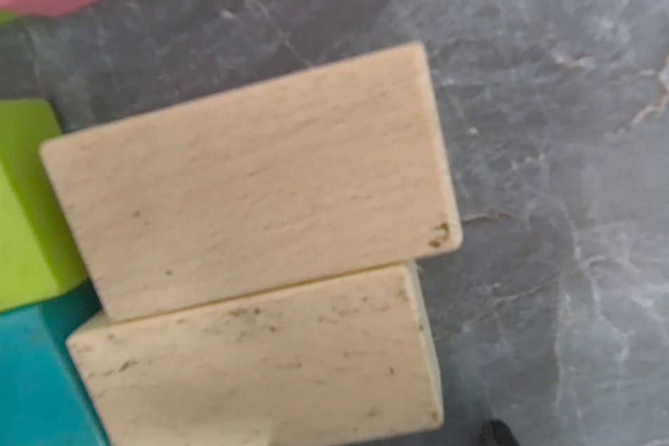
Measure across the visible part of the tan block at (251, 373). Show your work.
Real size ≈ 6.1 cm
Edges: (93, 401), (431, 342)
Apparent size = √((431 − 93)² + (401 − 342)²) = 343 px
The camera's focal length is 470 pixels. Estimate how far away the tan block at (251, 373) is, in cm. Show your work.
Depth = focal length × real size ÷ apparent size = 470 × 6.1 ÷ 343 = 8.4 cm
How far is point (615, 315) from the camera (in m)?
0.09
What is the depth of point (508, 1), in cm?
7.5
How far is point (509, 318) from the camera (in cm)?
8.9
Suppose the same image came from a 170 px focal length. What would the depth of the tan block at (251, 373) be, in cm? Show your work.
Depth = focal length × real size ÷ apparent size = 170 × 6.1 ÷ 343 = 3.0 cm
